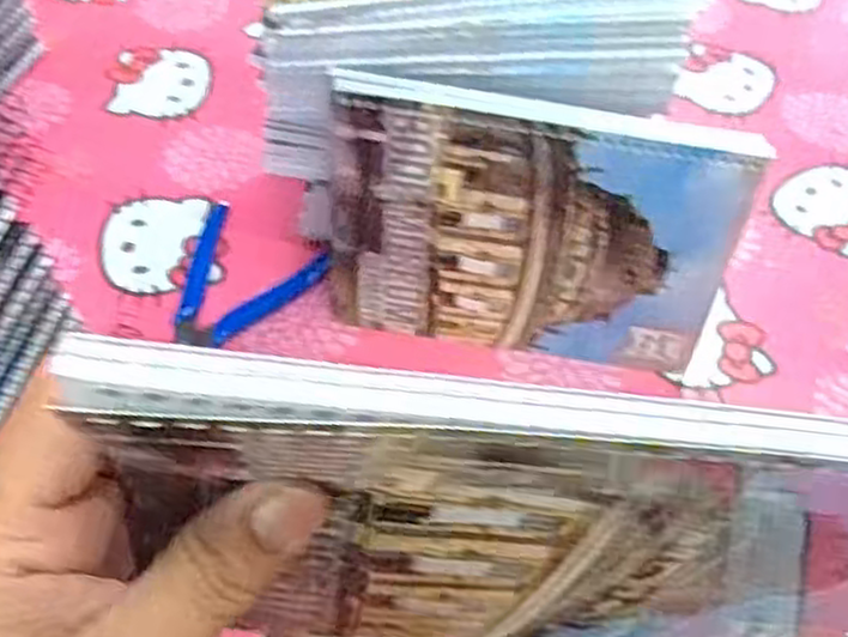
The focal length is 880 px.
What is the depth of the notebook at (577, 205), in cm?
44.4
